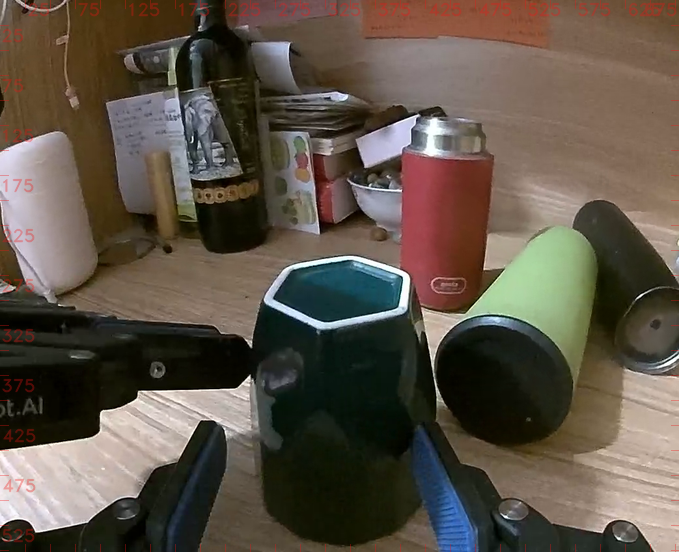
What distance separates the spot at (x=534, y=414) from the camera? 0.150 m
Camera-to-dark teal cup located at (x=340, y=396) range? 0.105 m
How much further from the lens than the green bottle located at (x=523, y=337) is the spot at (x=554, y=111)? 0.216 m
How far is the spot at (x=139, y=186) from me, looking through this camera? 0.444 m
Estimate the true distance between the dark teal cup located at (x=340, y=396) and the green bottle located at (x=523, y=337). 0.082 m
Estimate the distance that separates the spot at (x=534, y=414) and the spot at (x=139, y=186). 0.473 m
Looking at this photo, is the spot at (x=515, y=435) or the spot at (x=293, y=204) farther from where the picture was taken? the spot at (x=293, y=204)
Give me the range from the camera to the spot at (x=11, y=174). 0.256 m
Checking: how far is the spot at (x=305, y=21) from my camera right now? 0.437 m
